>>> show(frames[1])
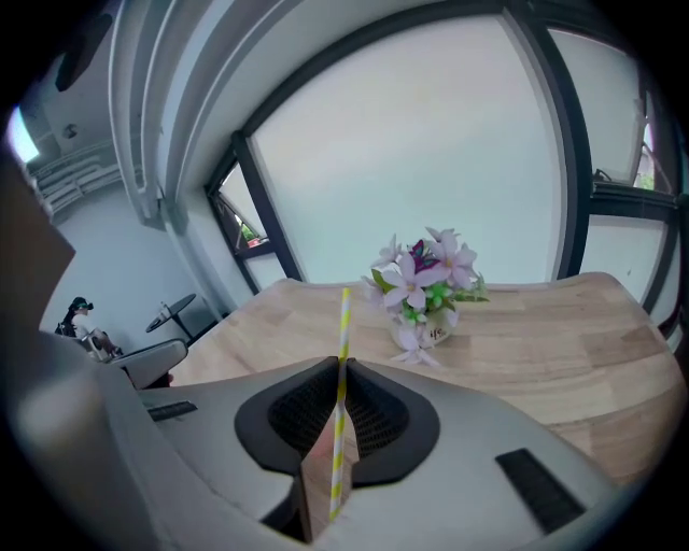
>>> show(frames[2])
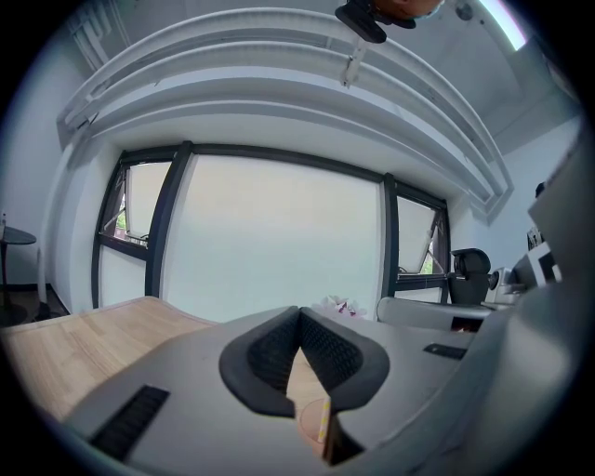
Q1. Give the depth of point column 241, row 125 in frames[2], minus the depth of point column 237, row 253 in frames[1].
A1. -919 mm

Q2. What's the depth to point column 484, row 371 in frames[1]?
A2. 182 mm

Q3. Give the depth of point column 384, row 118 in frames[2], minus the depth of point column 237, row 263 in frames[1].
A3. -950 mm

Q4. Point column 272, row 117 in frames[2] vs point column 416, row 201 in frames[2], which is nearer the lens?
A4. Point column 272, row 117 in frames[2]

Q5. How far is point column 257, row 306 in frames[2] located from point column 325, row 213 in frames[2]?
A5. 766 mm

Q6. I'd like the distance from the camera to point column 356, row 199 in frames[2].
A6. 1010 mm

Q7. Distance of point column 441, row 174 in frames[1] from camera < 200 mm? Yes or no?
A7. No

